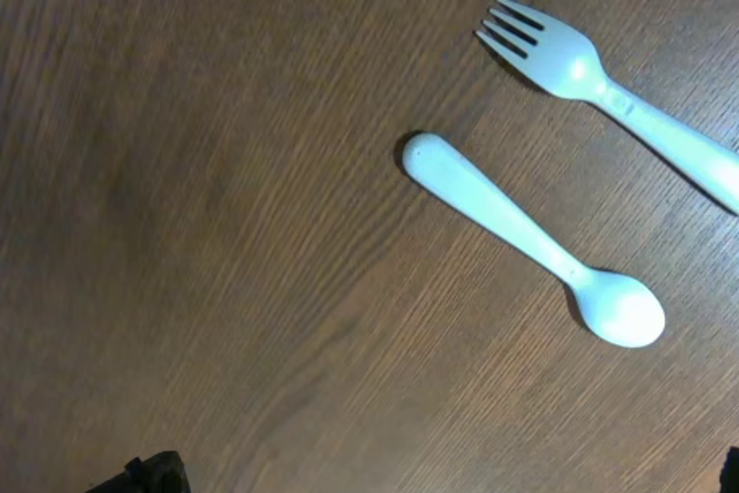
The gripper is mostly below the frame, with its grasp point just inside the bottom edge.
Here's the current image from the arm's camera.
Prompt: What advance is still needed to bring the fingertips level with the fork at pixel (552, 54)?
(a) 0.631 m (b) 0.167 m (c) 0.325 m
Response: b

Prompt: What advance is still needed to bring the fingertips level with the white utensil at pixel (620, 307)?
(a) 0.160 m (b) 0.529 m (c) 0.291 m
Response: a

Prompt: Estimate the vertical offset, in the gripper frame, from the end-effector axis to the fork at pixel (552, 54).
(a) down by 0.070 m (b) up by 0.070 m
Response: b

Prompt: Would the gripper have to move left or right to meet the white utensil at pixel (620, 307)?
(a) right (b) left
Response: a

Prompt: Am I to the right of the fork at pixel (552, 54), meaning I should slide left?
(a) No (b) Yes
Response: a

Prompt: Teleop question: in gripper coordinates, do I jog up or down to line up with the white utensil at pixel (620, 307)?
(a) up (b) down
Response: b

